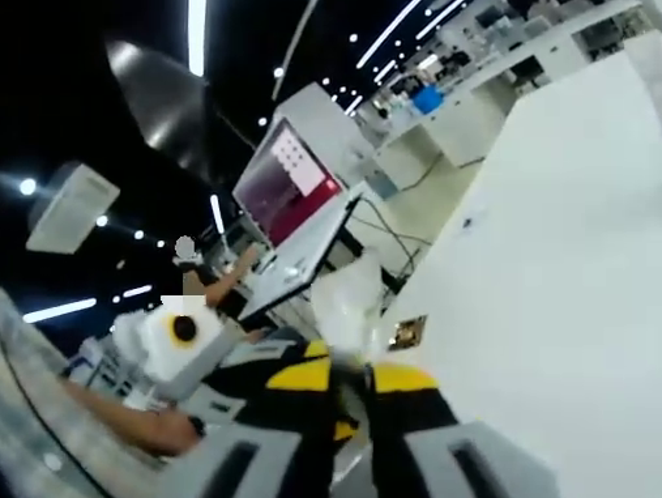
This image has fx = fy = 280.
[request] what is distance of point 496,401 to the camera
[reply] 0.7 feet
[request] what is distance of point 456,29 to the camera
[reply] 11.7 feet
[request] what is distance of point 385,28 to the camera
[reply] 12.6 feet
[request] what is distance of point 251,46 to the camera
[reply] 8.4 feet
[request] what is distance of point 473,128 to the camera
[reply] 7.4 feet
